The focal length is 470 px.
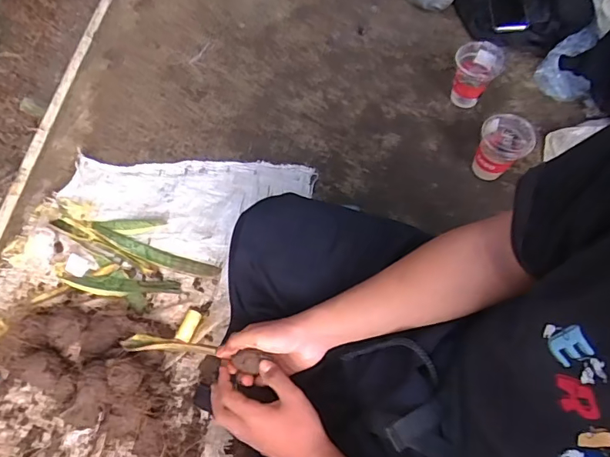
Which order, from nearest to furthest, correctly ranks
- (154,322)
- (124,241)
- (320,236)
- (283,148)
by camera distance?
(320,236)
(154,322)
(124,241)
(283,148)

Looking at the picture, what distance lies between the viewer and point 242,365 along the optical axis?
22.36 inches

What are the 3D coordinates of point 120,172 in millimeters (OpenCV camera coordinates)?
(-369, -112, 933)

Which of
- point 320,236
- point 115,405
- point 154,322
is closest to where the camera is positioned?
point 320,236

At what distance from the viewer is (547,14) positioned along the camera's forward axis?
107.2 cm

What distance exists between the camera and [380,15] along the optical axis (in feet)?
3.826

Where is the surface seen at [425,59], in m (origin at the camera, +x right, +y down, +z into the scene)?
(0.285, -0.400, 1.104)

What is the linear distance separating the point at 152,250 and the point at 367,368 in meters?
0.478

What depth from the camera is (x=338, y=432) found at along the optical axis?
0.577 metres

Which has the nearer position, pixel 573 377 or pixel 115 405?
pixel 573 377

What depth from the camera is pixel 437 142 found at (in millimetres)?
982

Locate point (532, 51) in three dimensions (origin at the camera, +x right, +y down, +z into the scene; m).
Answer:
(0.535, -0.418, 1.099)

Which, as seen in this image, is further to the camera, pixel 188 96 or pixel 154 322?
pixel 188 96

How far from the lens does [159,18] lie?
1.130 meters

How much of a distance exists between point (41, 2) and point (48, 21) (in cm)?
6.2

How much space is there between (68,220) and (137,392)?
1.215 ft

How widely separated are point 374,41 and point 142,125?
0.581 m

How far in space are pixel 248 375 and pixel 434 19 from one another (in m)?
0.998

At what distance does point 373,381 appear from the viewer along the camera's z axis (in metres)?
0.530

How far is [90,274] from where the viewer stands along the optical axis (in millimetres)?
827

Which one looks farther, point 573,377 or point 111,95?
point 111,95

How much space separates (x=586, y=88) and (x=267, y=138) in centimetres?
71.3

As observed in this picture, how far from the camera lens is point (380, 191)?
36.11 inches
